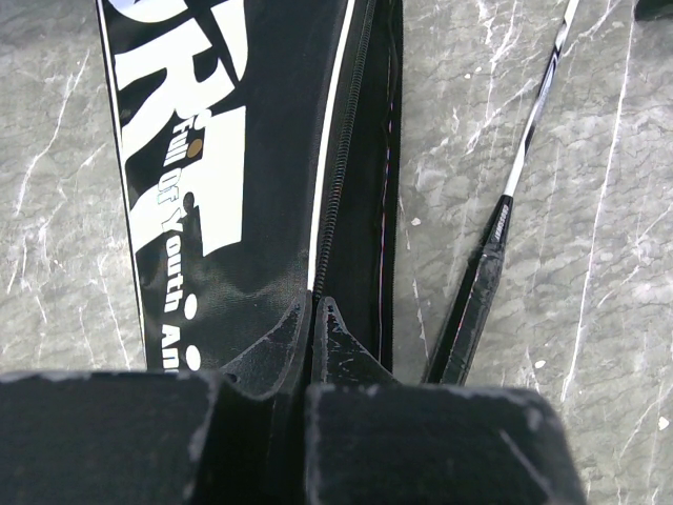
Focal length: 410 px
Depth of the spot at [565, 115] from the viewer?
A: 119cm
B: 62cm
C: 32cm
C: 32cm
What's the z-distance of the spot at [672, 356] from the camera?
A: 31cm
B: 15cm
A: 31cm
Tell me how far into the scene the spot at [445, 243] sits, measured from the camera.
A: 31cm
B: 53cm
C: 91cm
A: 31cm
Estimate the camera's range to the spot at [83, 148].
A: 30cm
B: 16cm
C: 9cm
A: 30cm
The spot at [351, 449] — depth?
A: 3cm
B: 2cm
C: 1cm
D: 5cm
A: 3cm
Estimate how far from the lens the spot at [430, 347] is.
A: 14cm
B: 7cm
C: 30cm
C: 30cm
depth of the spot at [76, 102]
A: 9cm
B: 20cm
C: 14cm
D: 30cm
D: 30cm
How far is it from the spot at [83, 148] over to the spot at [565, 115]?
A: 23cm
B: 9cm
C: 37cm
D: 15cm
C: 37cm
